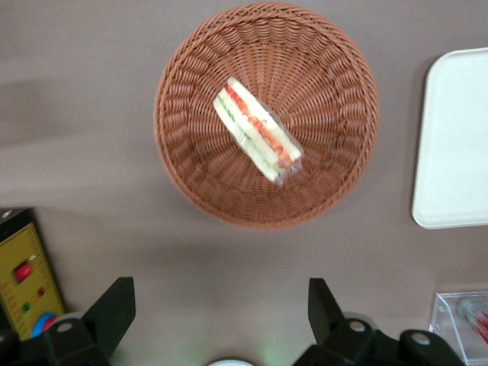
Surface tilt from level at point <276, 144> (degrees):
40 deg
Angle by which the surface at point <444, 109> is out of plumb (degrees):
90 deg
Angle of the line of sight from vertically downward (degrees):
20 deg
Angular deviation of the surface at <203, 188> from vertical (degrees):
29 deg
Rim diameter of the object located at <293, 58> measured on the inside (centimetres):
27.3 centimetres
